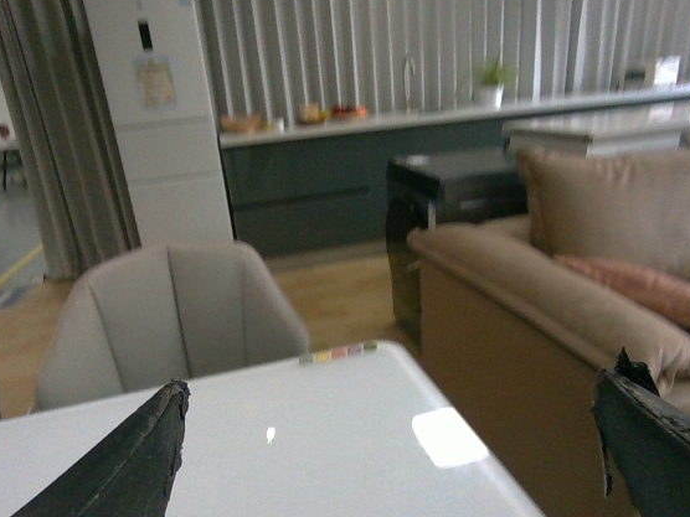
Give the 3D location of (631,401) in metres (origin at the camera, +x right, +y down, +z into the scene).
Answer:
(0.050, 0.025, 0.088)

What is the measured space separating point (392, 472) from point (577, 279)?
2.863ft

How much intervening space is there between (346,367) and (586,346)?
57.6 centimetres

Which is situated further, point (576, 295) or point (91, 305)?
point (576, 295)

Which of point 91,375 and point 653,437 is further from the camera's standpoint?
point 91,375

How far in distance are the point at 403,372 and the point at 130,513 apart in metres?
0.734

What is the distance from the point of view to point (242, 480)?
0.584 metres

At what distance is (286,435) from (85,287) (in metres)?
0.500

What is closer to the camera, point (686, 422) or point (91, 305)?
point (686, 422)

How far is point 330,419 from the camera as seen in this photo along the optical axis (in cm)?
68.7

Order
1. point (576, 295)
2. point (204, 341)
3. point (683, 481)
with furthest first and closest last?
point (576, 295) → point (204, 341) → point (683, 481)

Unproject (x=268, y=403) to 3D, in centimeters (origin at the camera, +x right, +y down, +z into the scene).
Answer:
(-11.5, 21.8, 73.1)

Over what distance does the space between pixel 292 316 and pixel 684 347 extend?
30.68 inches

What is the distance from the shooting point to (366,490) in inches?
22.01

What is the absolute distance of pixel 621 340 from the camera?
1018 mm

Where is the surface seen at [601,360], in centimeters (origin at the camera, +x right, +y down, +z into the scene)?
(52.7, 21.0, 102.3)

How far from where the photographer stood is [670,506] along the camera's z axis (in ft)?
0.261

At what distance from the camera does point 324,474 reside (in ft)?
1.931

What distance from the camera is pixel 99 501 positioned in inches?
2.64

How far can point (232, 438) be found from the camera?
661 mm

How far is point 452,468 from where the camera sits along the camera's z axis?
23.03 inches

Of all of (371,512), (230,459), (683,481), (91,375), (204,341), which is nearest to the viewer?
(683,481)
